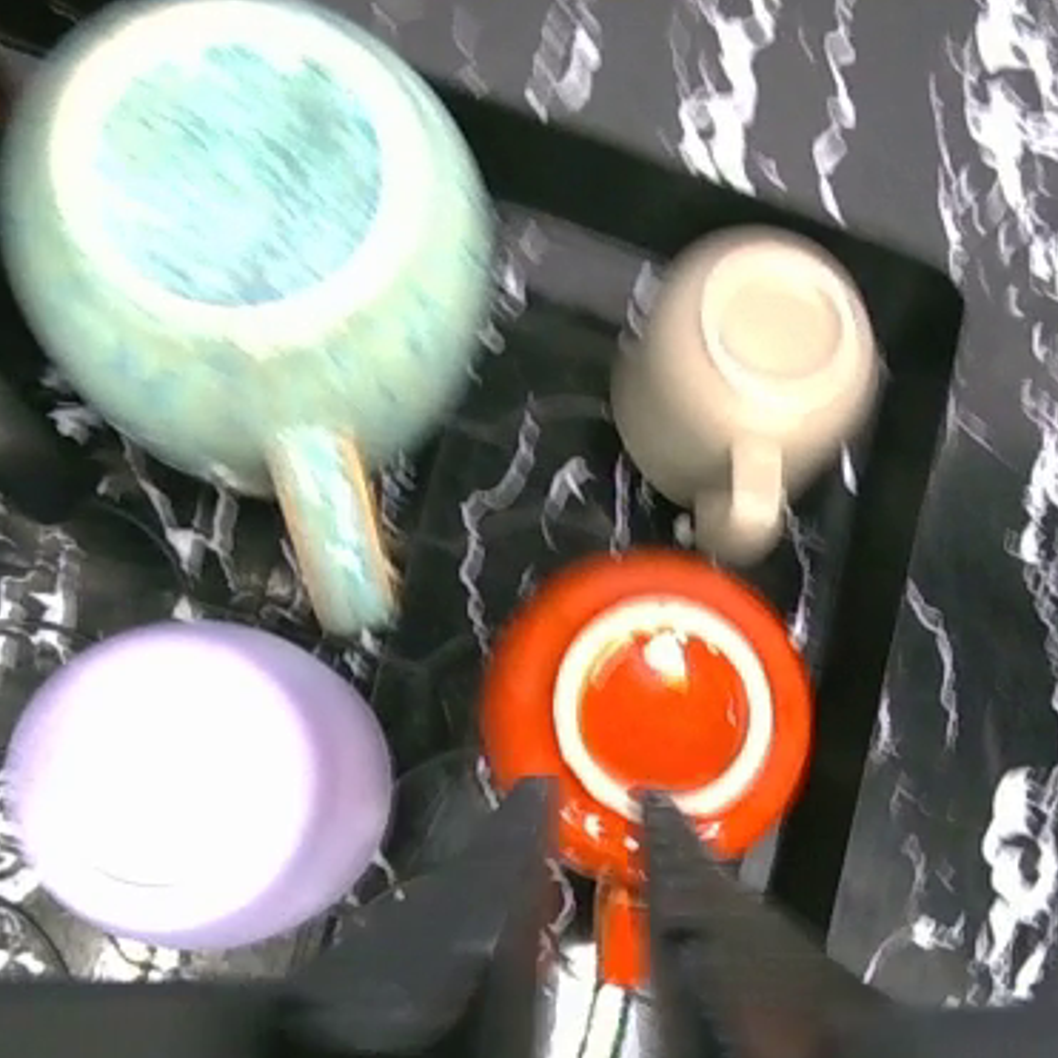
The beige mug at (748,380) width? Use mm. A rough figure will do. Answer: 60
Compare the depth of the lavender cup at (195,777) and the beige mug at (748,380); which is closer to the camera? Answer: lavender cup
Along the viewing direction, how far away is the teal mug at (246,209)? Use mm. A rough figure will do. Answer: 224
Tell me how far it is between the lavender cup at (195,777) and the beige mug at (748,380). Use mm. A rough figure will do. Answer: 162
